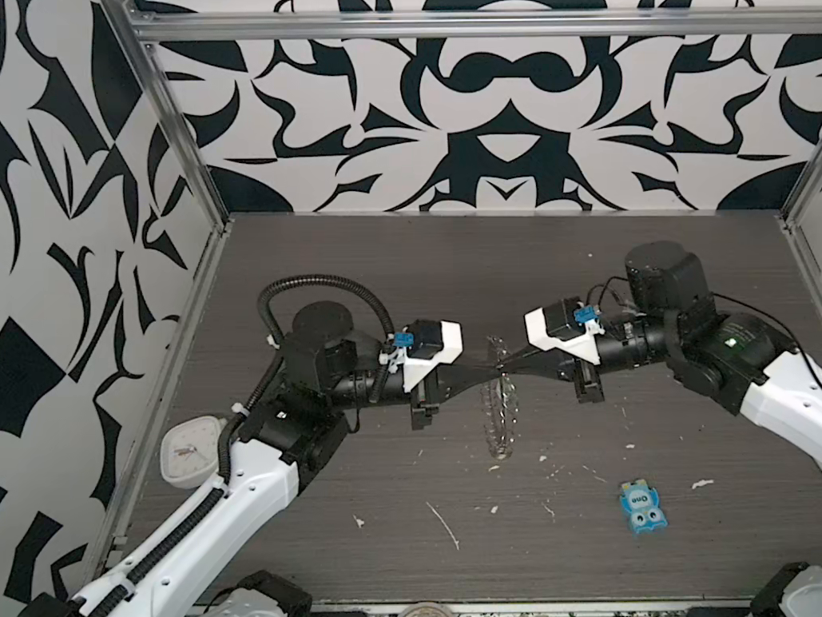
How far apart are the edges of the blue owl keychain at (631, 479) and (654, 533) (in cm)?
7.5
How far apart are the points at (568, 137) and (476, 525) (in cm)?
70.1
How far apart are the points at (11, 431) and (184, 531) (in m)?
0.432
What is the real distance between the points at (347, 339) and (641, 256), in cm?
29.2
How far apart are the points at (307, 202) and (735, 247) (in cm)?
87.8
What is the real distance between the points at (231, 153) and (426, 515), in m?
0.752
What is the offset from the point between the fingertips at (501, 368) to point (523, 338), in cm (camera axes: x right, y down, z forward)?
1.8, -4.3, -9.4
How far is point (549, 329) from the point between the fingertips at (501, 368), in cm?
12.5
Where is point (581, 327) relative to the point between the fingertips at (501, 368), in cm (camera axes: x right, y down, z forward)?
7.1, -5.4, -10.2
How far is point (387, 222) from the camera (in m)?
1.231
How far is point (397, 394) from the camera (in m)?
0.628
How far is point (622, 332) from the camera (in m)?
0.606
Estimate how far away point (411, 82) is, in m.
1.054
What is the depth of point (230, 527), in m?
0.492
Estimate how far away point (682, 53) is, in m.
1.010
